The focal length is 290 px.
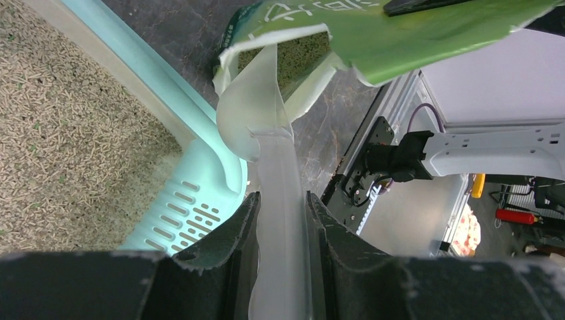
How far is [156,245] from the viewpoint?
276 millimetres

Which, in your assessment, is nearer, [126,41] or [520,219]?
[126,41]

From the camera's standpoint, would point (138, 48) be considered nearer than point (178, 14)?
Yes

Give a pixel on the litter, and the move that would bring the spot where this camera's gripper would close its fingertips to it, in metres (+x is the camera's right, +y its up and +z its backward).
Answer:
[60, 133], offset (-0.236, 0.047, -0.149)

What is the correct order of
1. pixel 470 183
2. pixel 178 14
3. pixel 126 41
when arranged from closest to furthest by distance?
1. pixel 126 41
2. pixel 178 14
3. pixel 470 183

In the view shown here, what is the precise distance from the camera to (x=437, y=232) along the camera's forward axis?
87.2 centimetres

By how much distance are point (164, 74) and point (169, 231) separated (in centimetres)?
14.8

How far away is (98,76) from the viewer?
1.031 ft

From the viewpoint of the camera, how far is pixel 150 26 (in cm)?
35.3

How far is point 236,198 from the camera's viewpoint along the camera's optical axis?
0.311 m

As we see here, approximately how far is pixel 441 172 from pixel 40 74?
55.9 centimetres

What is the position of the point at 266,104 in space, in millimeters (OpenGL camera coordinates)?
(-11, 32, -163)

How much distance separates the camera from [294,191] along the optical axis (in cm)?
13.7

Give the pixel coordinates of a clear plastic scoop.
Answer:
[276,173]

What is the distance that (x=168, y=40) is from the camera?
1.203ft

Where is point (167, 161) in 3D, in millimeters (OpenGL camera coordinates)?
(-154, -1, -371)

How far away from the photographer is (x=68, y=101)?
0.301 meters

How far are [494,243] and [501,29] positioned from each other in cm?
373.4

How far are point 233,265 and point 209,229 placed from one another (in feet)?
0.818
